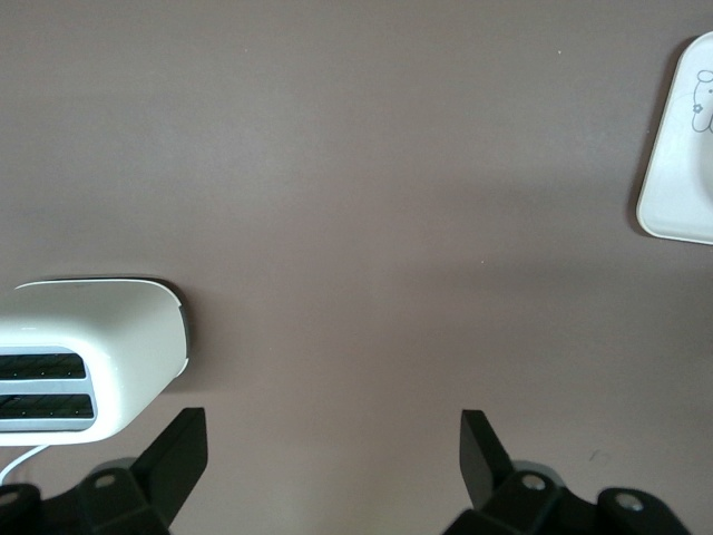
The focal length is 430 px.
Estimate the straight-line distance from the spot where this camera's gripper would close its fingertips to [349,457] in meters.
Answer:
0.468

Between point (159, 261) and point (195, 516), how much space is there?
0.378 m

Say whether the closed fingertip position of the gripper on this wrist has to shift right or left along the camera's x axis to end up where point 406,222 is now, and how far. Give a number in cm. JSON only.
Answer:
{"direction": "right", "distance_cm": 6.5}

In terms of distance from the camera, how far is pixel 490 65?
47.2 centimetres

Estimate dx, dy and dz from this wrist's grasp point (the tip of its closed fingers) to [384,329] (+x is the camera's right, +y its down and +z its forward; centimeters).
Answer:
(4.2, 1.0, 38.2)

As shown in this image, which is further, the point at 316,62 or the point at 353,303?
the point at 353,303

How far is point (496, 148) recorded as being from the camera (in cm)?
49.3

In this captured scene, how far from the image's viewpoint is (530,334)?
544 millimetres

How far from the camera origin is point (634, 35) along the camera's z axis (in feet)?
1.517

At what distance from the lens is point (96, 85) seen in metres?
0.484

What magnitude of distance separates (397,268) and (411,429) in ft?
0.734

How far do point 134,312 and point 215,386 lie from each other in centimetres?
17.1

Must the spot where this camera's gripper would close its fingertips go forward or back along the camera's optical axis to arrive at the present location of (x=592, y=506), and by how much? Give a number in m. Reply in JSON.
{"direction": "back", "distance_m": 0.061}

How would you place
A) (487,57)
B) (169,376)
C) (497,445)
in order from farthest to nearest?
(169,376), (487,57), (497,445)

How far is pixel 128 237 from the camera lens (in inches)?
20.67

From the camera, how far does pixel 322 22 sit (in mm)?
465

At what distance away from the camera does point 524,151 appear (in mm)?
492

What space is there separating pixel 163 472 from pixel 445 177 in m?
0.444

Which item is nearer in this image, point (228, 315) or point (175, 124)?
point (175, 124)

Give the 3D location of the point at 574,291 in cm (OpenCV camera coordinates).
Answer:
(26.4, 2.4, 53.0)

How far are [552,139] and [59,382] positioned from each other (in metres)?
0.569

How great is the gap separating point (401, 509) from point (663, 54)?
25.64 inches

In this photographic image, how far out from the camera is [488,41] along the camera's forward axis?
0.466 metres

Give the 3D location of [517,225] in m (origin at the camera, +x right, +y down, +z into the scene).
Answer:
(0.187, -0.055, 0.513)

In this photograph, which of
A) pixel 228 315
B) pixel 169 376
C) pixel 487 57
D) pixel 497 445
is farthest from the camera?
pixel 228 315

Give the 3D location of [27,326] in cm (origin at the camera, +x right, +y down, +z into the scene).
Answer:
(-30.3, 4.9, 39.0)

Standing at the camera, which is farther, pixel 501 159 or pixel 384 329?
pixel 384 329
